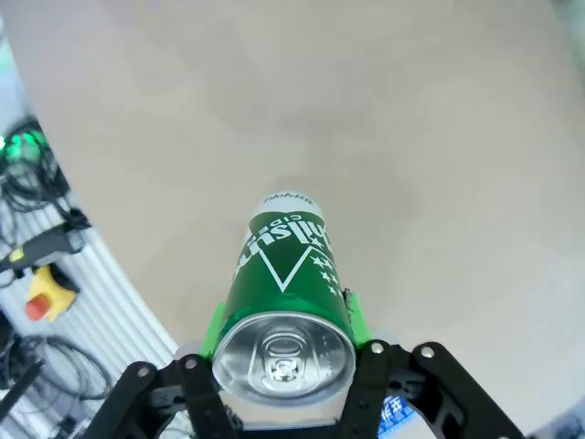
How far into the scene is the spot at (527,371), counting from the camera, in mm? Answer: 385
What's the distance from my viewpoint to the spot at (276,287), in mm? Answer: 111
Guess how far the spot at (319,58) is from the lens. Answer in mm. Answer: 269
